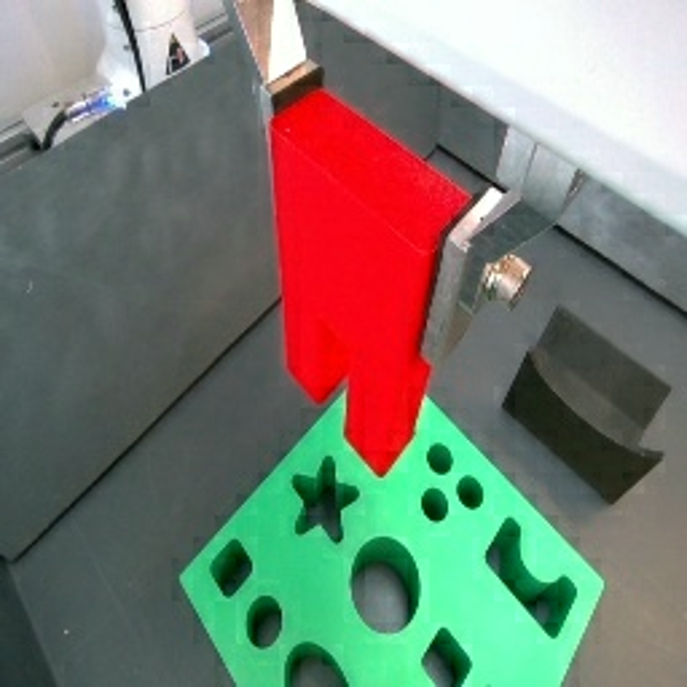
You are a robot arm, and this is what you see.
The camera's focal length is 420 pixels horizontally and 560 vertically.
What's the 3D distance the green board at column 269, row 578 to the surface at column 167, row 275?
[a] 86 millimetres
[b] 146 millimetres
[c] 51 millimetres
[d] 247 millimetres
d
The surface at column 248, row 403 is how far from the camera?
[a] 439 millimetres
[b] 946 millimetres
a
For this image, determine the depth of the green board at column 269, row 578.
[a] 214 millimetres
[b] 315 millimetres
b
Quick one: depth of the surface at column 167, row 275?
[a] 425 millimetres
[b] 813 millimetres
a
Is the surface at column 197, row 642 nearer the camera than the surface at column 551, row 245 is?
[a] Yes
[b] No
a
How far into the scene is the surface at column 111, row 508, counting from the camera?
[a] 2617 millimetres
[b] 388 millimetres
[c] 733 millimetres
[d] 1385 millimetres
b
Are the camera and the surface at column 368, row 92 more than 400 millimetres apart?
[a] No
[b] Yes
b
